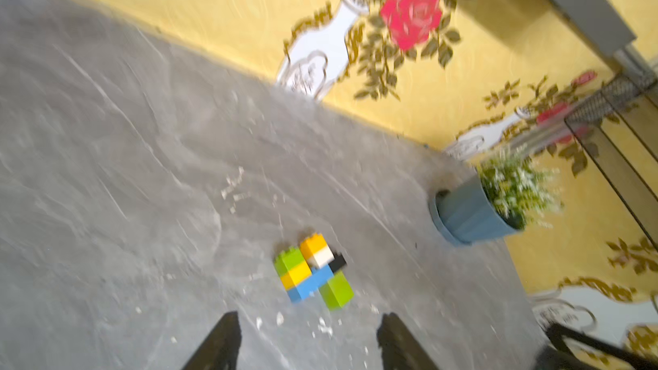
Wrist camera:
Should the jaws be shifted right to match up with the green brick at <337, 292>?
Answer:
Yes
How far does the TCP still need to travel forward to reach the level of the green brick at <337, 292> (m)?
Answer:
Approx. 0.218 m.
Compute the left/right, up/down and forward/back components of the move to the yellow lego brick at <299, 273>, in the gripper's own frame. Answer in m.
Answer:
Move 0.008 m to the left, 0.198 m down and 0.217 m forward.
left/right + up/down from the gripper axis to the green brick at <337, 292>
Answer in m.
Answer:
To line the gripper up with the green brick at <337, 292> in its own frame, it should move 0.046 m to the right and 0.232 m down.
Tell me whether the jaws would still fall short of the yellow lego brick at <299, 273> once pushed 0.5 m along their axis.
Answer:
No
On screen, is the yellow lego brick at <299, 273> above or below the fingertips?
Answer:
In the camera image, the yellow lego brick at <299, 273> is above the fingertips.
